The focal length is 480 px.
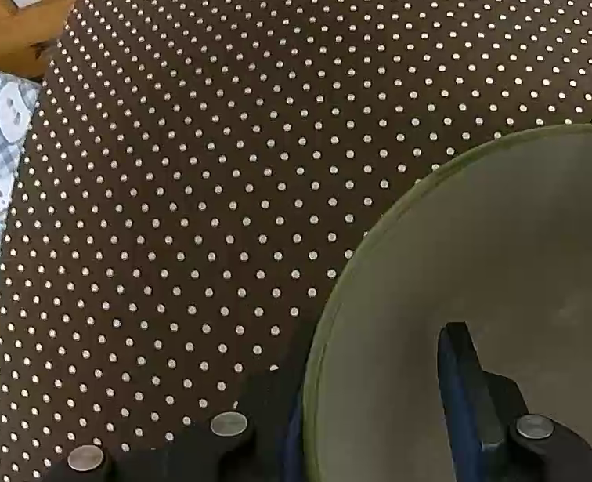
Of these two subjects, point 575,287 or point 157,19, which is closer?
point 575,287

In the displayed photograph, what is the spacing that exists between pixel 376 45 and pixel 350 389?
20.9cm

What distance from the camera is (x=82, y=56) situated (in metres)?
0.29

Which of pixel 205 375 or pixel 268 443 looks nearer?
pixel 268 443

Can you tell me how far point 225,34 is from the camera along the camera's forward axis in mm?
270

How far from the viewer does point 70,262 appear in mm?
240

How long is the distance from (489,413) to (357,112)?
7.30 inches

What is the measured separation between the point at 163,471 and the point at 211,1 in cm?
28.5

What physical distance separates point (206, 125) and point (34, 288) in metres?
0.13

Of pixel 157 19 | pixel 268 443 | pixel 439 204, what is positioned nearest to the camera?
pixel 268 443

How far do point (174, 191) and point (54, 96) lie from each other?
5.04 inches

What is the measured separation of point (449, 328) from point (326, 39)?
0.666 feet

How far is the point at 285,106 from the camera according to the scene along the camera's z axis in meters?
0.24

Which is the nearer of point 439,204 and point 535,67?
point 439,204

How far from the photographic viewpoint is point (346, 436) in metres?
0.09

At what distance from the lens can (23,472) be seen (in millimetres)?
208

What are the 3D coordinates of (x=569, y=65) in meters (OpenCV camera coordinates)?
(0.149, -0.097, 0.223)

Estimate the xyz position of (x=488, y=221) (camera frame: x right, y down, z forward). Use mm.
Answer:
(45, -4, 108)

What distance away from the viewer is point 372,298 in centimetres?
10.0

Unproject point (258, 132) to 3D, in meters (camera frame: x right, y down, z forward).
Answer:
(-0.020, -0.055, 0.244)

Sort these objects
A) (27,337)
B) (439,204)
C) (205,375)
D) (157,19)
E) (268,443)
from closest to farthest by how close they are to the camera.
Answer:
(268,443)
(439,204)
(205,375)
(27,337)
(157,19)

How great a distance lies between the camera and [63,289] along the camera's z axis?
0.24 m

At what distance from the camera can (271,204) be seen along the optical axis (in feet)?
0.75
